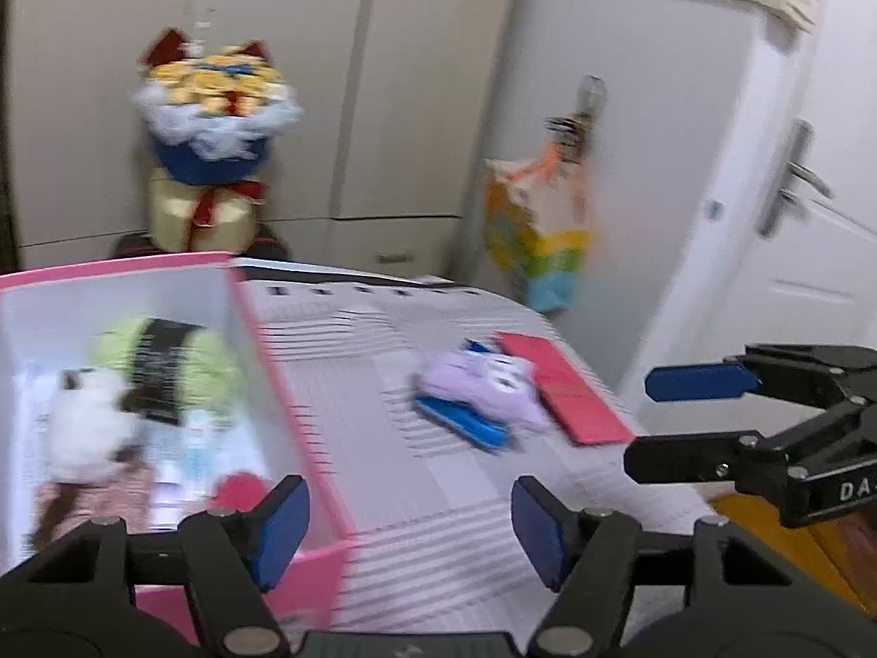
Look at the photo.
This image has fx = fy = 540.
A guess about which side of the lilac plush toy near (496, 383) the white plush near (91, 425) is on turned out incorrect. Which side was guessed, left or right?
right
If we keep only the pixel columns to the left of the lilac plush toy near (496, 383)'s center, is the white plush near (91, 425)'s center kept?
yes
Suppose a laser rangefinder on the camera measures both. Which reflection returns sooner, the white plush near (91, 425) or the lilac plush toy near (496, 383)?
the white plush
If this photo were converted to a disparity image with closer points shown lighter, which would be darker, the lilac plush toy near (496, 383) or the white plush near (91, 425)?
the lilac plush toy
